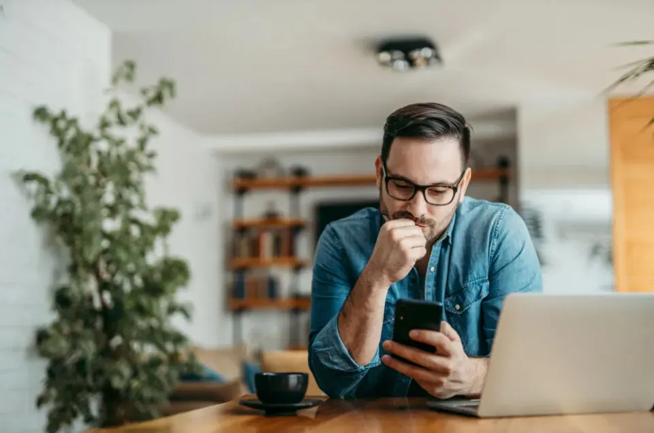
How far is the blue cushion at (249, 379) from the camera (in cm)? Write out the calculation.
Edge pixels: (251, 361), (251, 393)
Actual size ≈ 27.4 cm
Size in pixels = 393 − 361 = 32 px
Focal length ≈ 750 px
Depth = focal length × actual size ÷ size in pixels = 750 × 27.4 ÷ 32 = 642.2 cm
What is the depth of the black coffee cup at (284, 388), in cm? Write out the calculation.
Edge pixels: (254, 386), (307, 386)
Actual size ≈ 9.5 cm
Size in pixels = 307 − 254 = 53 px
Depth = focal length × actual size ÷ size in pixels = 750 × 9.5 ÷ 53 = 134.4 cm
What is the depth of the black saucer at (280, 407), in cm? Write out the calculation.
Edge pixels: (238, 403), (320, 403)
Actual size ≈ 14.4 cm
Size in pixels = 320 − 238 = 82 px
Depth = focal length × actual size ÷ size in pixels = 750 × 14.4 ÷ 82 = 131.7 cm
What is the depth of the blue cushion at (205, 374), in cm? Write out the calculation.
Edge pixels: (179, 377), (225, 378)
Actual size ≈ 27.7 cm
Size in pixels = √((225 − 179)² + (378 − 377)²) = 46 px
Depth = focal length × actual size ÷ size in pixels = 750 × 27.7 ÷ 46 = 451.6 cm
